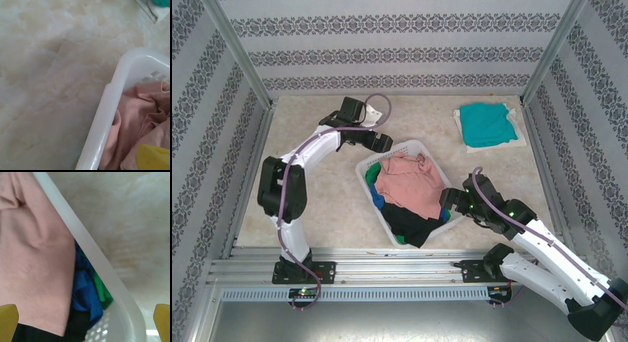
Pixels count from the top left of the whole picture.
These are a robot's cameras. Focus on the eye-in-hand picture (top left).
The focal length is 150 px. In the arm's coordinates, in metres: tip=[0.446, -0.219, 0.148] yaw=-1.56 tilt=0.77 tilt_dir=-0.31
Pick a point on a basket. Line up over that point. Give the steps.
Basket: pixel (99, 129)
Spot straight below the gripper: (39, 142)
Gap right in the picture ≈ 0.038 m
Gap up in the picture ≈ 0.015 m
Picture right, in the arm's axes = (cos(yaw), sin(yaw)) = (cos(-1.56), sin(-1.56)) = (0.011, -1.000)
Picture up, in the arm's axes = (-sin(yaw), cos(yaw)) = (1.000, 0.011)
Move = gap right · picture right + gap up · picture up = 0.038 · (0.011, -1.000) + 0.015 · (1.000, 0.011) = (0.015, -0.038) m
Target = tip + move = (0.446, -0.219) + (0.015, -0.038) = (0.461, -0.257) m
Distance to move = √(0.015² + (-0.038)²) = 0.041 m
Lined up before the move (within 0.02 m)? 0.041 ≥ 0.02, so no
